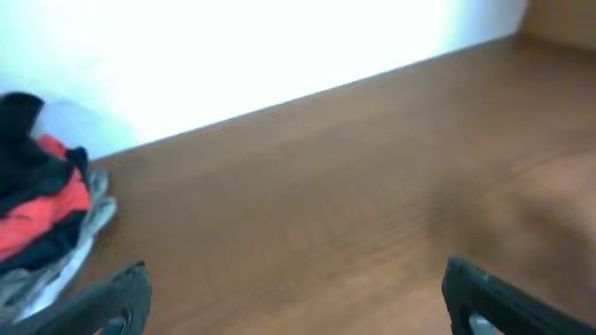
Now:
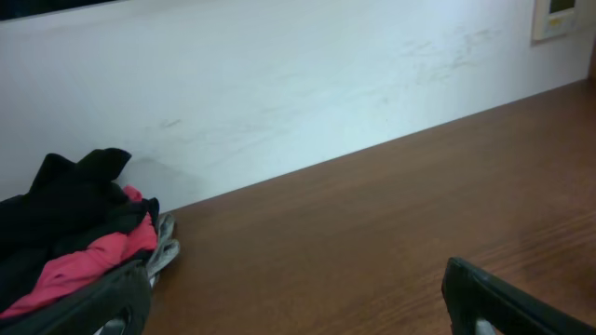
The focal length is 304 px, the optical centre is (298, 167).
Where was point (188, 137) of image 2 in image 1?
[114, 78]
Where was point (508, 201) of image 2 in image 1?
[429, 162]
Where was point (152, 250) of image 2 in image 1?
[85, 210]
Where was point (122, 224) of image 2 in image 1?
[46, 189]
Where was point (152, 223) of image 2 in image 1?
[82, 179]
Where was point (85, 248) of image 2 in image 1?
[4, 217]
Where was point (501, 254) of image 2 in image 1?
[414, 213]
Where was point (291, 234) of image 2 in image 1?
[233, 188]
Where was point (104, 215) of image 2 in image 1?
[22, 179]
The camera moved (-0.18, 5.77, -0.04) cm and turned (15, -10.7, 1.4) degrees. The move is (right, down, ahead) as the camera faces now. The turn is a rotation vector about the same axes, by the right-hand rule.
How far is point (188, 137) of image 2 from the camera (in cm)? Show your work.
In image 1: (114, 78)
Lens distortion: small
With the camera's turn undone = (114, 78) rotated by (-15, 10.7, -1.4) degrees = (189, 167)
Shift in y = 167 - 137 = 30 px
Pixels from centre = 167 - 167 = 0 px
Depth = (focal length * move down - pixels from centre * move ahead) / shift = (304 * 5.77 - 0 * (-0.04)) / 30 = (1754.08 - 0) / 30 = 1754.08 / 30 = 58.5 cm
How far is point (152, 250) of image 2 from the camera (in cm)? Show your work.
In image 1: (85, 210)
Lens distortion: small
With the camera's turn undone = (85, 210) rotated by (-15, 10.7, -1.4) degrees = (151, 292)
Shift in y = 292 - 250 = 42 px
Pixels from centre = 292 - 167 = 125 px
Depth = (focal length * move down - pixels from centre * move ahead) / shift = (304 * 5.77 - 125 * (-0.04)) / 42 = (1754.08 - (-5)) / 42 = 1759.08 / 42 = 41.9 cm
